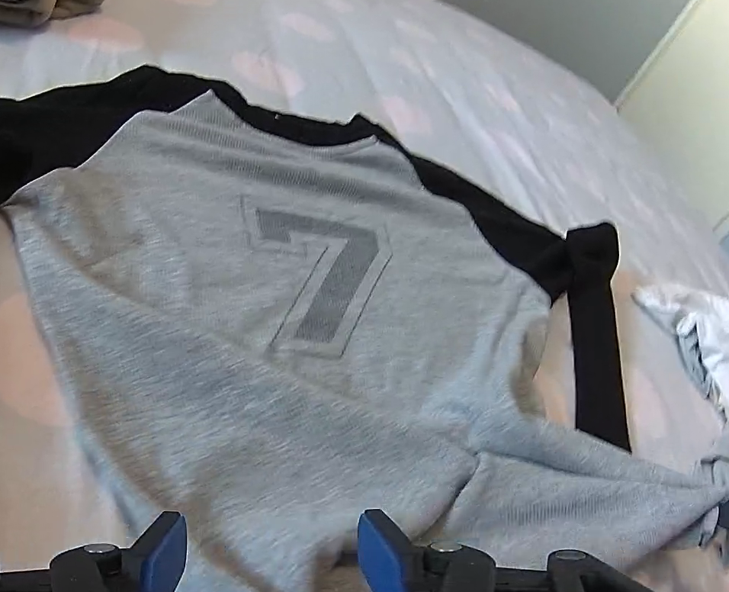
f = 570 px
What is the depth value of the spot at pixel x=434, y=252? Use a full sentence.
The distance from the camera to the spot at pixel x=434, y=252 is 16.6 inches.
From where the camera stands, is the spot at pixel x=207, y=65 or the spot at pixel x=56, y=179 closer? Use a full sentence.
Of the spot at pixel x=207, y=65 and the spot at pixel x=56, y=179, the one in front from the camera's view is the spot at pixel x=56, y=179.
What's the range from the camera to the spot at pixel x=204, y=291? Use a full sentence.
From where the picture was taken, the spot at pixel x=204, y=291 is about 11.5 inches away.
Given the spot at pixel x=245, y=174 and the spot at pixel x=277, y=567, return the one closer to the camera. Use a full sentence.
Looking at the spot at pixel x=245, y=174 and the spot at pixel x=277, y=567, what sits nearer the lens is the spot at pixel x=277, y=567.
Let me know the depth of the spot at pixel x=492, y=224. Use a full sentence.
The z-distance from the camera to the spot at pixel x=492, y=224 is 19.2 inches.
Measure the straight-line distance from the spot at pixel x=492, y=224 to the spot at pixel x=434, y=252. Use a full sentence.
Taking depth into account, the spot at pixel x=492, y=224 and the spot at pixel x=434, y=252 are 3.7 inches apart.
